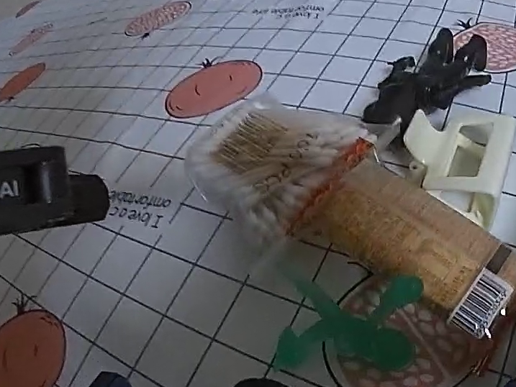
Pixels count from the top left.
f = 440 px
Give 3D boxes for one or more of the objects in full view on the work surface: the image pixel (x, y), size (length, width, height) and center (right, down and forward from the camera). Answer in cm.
- green plastic toy: [387, 349], [5.3, 2.8, 3.3], [3.0, 4.9, 15.2] cm
- cotton swab pack: [268, 162], [7.0, 6.8, 3.4], [0.9, -1.2, 21.2] cm

